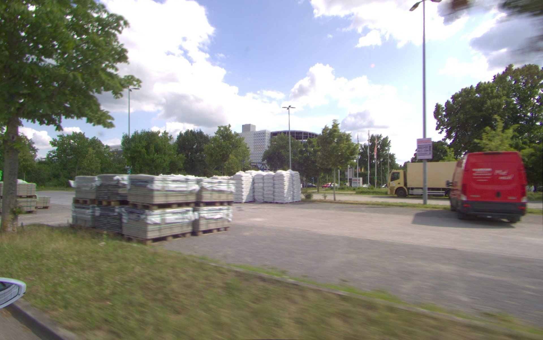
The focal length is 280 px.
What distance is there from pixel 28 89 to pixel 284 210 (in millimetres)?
11177

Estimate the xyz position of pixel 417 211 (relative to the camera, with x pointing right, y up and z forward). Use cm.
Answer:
(764, -184, 1456)

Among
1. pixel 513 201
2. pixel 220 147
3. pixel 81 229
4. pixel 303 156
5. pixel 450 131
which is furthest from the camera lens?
pixel 220 147

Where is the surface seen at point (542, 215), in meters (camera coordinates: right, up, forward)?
(13.14, -1.85, 13.46)

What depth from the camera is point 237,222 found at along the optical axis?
405 inches

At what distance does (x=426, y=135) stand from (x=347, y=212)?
760 cm

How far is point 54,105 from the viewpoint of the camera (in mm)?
6165

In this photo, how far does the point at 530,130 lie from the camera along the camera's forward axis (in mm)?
46868

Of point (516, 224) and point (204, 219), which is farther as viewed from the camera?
point (516, 224)

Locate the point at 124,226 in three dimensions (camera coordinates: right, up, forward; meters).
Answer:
(-3.26, -1.09, 6.15)

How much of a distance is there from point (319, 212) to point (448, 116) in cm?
4970

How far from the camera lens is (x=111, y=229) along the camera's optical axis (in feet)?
21.2

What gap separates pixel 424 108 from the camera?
17.0 meters

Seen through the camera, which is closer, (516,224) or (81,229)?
(81,229)

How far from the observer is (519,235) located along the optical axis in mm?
8527

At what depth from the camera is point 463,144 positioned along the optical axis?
49252 mm

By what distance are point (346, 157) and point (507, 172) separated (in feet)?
34.1

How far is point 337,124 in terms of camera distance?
19.9m

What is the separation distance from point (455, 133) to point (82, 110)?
2326 inches

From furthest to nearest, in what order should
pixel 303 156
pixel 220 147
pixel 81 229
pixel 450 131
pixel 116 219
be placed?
pixel 220 147, pixel 450 131, pixel 303 156, pixel 81 229, pixel 116 219

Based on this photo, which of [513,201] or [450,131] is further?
[450,131]

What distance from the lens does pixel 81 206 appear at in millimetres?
7306

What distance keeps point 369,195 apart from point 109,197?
32.3 metres
